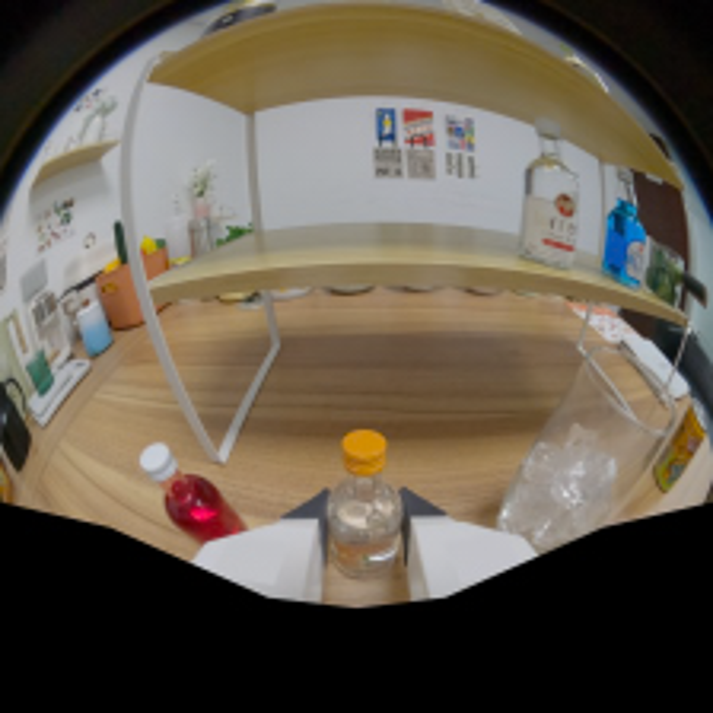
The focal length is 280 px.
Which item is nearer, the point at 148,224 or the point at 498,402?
the point at 498,402

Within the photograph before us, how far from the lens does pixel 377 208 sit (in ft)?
5.456

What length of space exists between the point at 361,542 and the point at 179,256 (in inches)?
26.16

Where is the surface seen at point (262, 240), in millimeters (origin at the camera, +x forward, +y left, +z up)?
(214, 80, 101)

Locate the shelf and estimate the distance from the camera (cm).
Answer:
(399, 262), 11.4 cm

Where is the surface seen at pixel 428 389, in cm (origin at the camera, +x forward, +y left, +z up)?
(28.7, -7.6, -3.3)

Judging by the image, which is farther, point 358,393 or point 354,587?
point 358,393

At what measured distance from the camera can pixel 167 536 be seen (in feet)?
0.458

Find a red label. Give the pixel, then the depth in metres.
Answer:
(552, 214), 0.107 metres

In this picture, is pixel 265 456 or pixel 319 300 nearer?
pixel 265 456

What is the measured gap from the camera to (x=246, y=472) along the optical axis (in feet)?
0.669

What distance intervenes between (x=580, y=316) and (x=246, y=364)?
2.141 feet

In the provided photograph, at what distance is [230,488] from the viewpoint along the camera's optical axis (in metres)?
0.189

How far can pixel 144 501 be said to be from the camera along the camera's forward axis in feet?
0.530

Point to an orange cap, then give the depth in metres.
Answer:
(364, 450), 0.098 metres

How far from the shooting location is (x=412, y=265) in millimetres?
114

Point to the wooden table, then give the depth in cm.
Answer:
(399, 383), 29.9 cm

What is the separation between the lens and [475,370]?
0.311 meters

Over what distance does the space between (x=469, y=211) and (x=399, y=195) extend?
502mm

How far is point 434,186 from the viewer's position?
1549 millimetres

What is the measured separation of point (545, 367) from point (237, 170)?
6.601 ft

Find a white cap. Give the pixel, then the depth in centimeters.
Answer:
[157, 459], 9.7 centimeters
